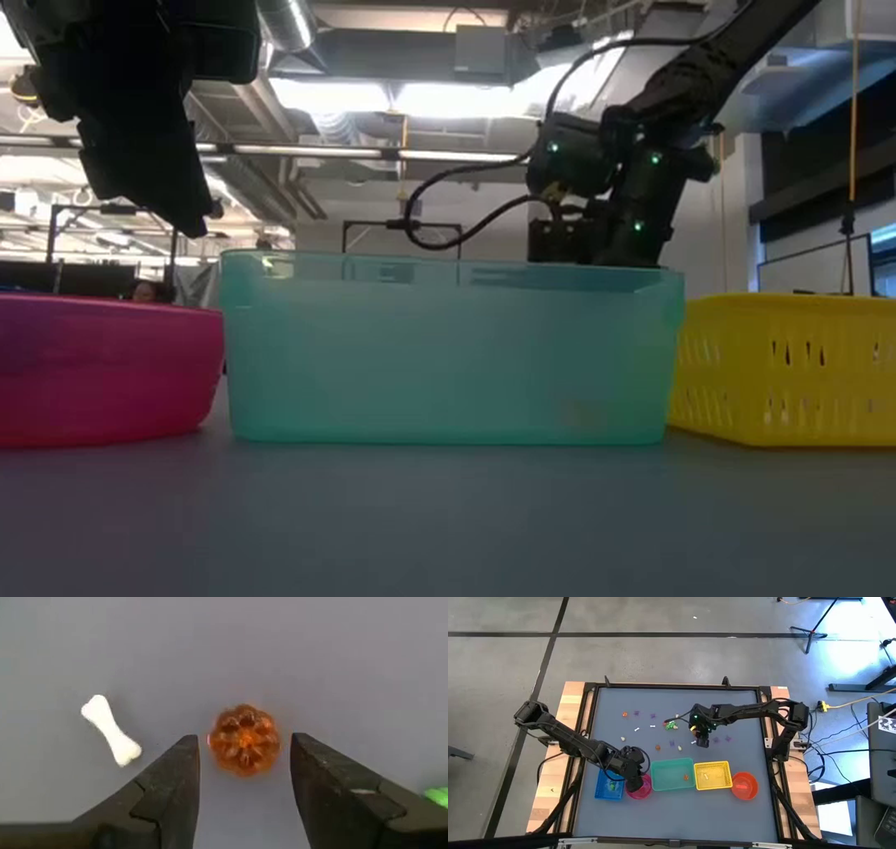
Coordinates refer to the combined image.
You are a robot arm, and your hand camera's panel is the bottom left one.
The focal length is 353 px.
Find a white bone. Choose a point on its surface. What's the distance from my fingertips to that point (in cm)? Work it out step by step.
Where the fingertips would meet: pixel (242, 756), depth ≈ 10.9 cm
White bone: pixel (112, 729), depth ≈ 12.0 cm
Forward = object depth - fingertip depth = 12.0 - 10.9 = 1.1 cm
Right of the fingertips ≈ -4.3 cm
Down from the fingertips ≈ -0.7 cm
Distance = √(forward² + right² + down²) = √(1.1² + (-4.3)² + (-0.7)²) = 4.5 cm
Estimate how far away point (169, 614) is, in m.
0.122
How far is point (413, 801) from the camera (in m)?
0.065
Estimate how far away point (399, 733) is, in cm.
12.1
